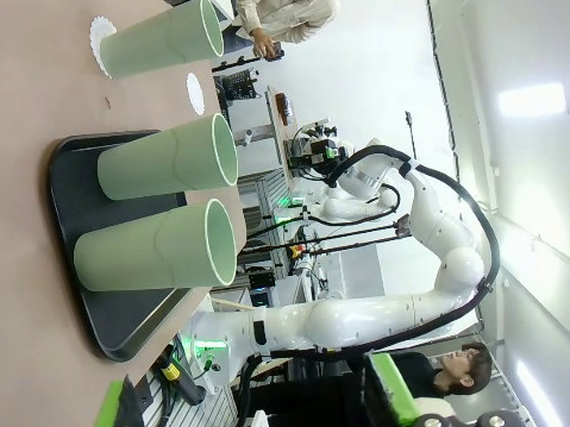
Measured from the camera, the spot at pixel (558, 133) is 2.582 meters away.
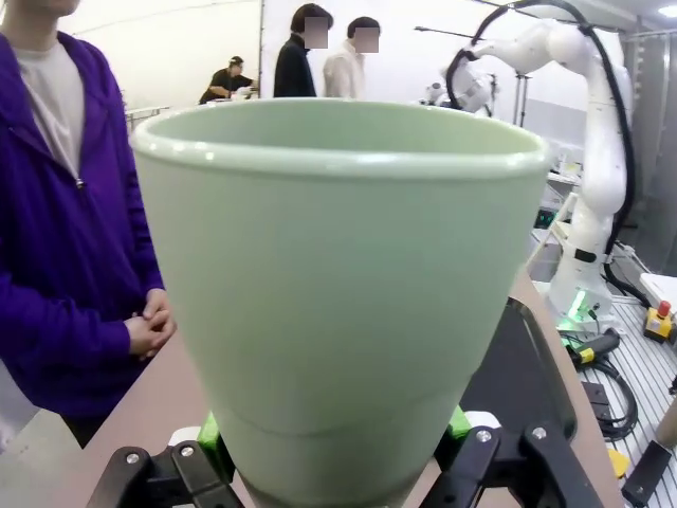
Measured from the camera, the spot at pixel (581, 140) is 1.764 meters away.
